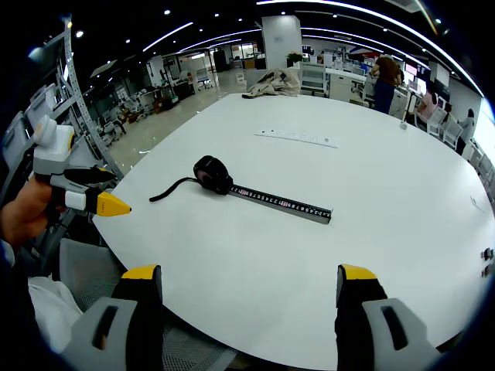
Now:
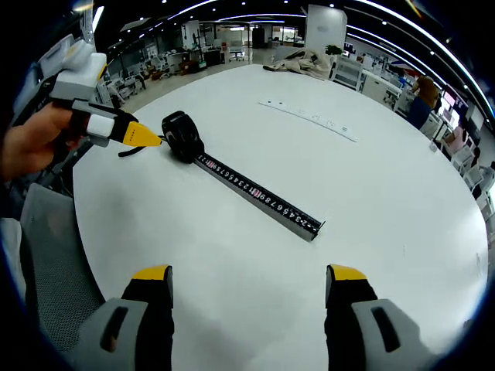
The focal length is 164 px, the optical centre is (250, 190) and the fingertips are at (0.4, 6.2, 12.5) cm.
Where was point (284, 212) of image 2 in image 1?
[306, 210]
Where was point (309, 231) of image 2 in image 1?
[325, 217]
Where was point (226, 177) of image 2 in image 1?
[259, 198]
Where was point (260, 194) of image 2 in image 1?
[287, 203]
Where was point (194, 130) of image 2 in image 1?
[225, 169]
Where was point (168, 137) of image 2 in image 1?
[203, 177]
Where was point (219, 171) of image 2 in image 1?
[252, 196]
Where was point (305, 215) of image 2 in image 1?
[319, 208]
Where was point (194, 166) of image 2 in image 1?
[229, 196]
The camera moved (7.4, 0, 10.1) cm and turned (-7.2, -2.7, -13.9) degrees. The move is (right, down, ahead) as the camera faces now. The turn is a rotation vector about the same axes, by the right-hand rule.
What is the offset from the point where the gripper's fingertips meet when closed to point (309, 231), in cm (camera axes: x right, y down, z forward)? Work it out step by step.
Same point in image 1: (325, 217)
Lens distortion: too large to triangulate
Depth by eye ≈ 19.7 cm
Right of the camera ≈ 7.6 cm
Down from the camera ≈ 5.2 cm
From the fingertips = (right, down, depth) − fingertips = (7.6, 5.2, 19.7) − (0.4, 6.2, 12.5) = (7.2, -1.0, 7.2) cm
Is that point where the fingertips would close? no
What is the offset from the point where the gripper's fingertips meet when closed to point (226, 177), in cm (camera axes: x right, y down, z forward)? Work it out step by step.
Same point in image 1: (259, 198)
Lens distortion: small
Corrected for the turn = (259, 198) rotated by (7.2, 2.7, 13.9) degrees = (267, 180)
Parallax in x = 267 − 226 = 41 px
Pixels from centre = 267 − 250 = 17 px
Depth = (focal length × move right − pixels from centre × move ahead) ÷ parallax = (164 × 7.4 − 17 × 10.1) ÷ 41 = (1213.6 − 171.7) ÷ 41 = 1041.9 ÷ 41 = 25.4 cm
Right of the camera = (x − centre x) × depth ÷ focal length = (226 − 250) × 25.4 ÷ 164 = -3.7 cm
Down from the camera = (y − centre y) × depth ÷ focal length = (177 − 190) × 25.4 ÷ 164 = -2.0 cm
From the fingertips = (right, down, depth) − fingertips = (-3.7, -2.0, 25.4) − (0.4, 6.2, 12.5) = (-4.1, -8.2, 12.9) cm
Is that point where the fingertips would close? no
